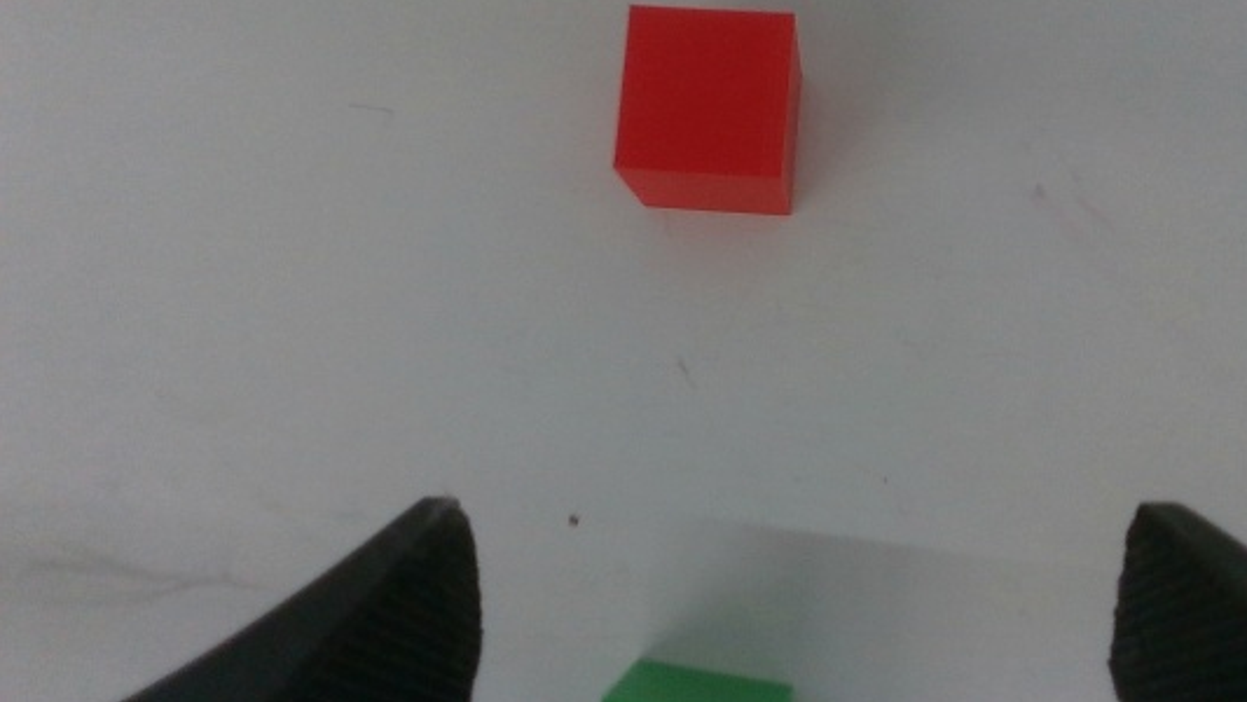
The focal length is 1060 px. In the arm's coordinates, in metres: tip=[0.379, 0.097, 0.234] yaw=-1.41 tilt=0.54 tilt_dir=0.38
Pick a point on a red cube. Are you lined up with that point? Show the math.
Red cube: pixel (707, 120)
Spot straight below the gripper: (851, 512)
Gap right in the image ~ -0.038 m
Gap up in the image ~ 0.110 m
Image right, in the arm's axes = (cos(yaw), sin(yaw)) = (cos(-1.41), sin(-1.41)) = (0.160, -0.987)
Image up, in the arm's axes = (-sin(yaw), cos(yaw)) = (0.987, 0.160)
Move = gap right * image right + gap up * image up = -0.038 * (0.160, -0.987) + 0.110 * (0.987, 0.160) = (0.102, 0.055) m
Goal = tip + move = (0.379, 0.097) + (0.102, 0.055) = (0.481, 0.152) m
Distance to move = sqrt(0.102**2 + 0.055**2) = 0.116 m
Lined up (within 0.02 m)? 0.116 >= 0.02, so no
